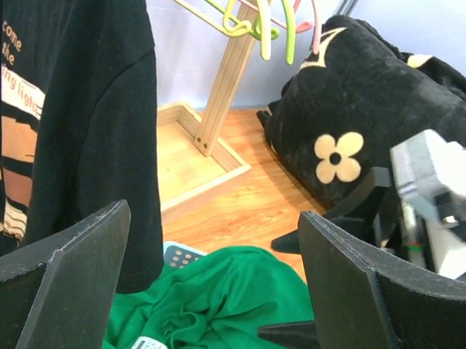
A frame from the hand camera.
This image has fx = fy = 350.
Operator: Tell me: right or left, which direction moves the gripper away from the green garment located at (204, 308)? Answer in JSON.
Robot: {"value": "right"}
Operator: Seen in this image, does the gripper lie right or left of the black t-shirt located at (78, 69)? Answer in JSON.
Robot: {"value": "right"}
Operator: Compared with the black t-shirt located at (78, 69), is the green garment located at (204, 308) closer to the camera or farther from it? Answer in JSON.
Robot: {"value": "farther"}
